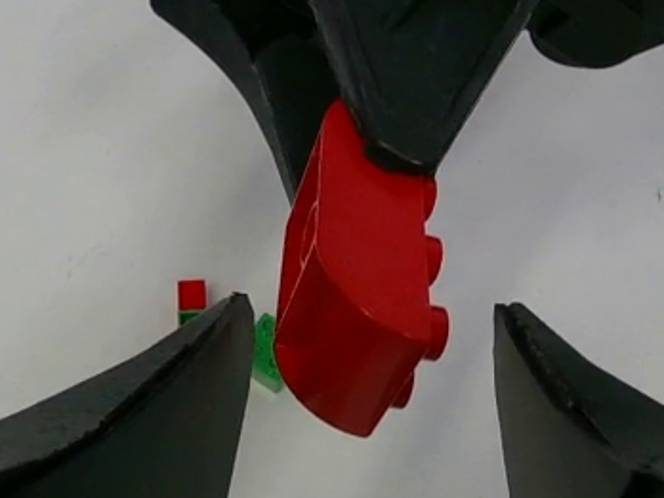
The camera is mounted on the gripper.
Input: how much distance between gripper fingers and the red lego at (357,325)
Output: About 35 millimeters
